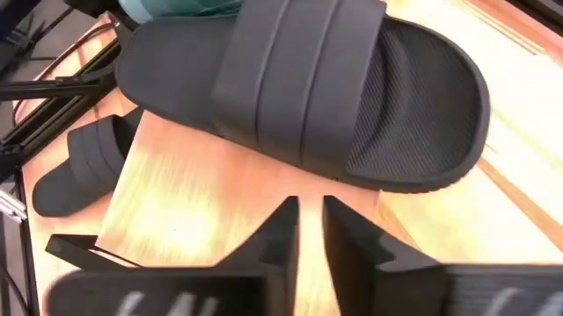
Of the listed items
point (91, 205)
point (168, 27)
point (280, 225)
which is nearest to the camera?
point (280, 225)

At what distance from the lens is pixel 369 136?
0.139 meters

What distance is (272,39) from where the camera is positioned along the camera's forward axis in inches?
5.39

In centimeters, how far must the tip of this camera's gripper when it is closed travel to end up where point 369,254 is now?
4.7

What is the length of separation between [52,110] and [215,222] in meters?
0.522

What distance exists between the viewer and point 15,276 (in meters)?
0.449

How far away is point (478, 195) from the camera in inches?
10.40

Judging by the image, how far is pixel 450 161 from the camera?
0.123 meters

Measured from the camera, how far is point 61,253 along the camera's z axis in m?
0.175

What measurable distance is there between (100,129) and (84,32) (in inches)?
12.51

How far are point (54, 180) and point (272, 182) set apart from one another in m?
0.419

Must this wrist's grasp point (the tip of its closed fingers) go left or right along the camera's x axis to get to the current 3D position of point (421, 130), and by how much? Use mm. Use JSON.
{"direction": "right", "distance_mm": 52}

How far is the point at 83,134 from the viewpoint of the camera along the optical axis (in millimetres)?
393

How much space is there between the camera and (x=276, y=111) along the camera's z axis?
12.9 centimetres

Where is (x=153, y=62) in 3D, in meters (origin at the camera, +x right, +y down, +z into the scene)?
(-0.091, -0.065, 0.193)

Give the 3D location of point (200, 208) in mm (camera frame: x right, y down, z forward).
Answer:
(-56, 33, 184)

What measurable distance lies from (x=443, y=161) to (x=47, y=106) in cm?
63.9

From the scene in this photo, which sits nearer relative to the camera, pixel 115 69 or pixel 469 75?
pixel 469 75

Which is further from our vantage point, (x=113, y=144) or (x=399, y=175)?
(x=113, y=144)

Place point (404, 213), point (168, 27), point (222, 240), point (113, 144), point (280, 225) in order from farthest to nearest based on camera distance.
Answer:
point (113, 144) → point (404, 213) → point (168, 27) → point (222, 240) → point (280, 225)

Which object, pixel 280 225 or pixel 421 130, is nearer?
pixel 280 225

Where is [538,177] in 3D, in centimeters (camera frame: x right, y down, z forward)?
(22.5, 1.8, 25.2)

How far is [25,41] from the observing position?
7.207ft

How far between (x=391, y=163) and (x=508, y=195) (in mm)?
199

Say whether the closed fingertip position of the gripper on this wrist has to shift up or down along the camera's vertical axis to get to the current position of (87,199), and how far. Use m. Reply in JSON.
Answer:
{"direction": "down", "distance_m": 0.042}

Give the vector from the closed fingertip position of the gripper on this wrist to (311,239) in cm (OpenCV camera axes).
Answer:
(0.3, 2.5, 4.5)

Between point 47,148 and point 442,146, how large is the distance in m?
0.635
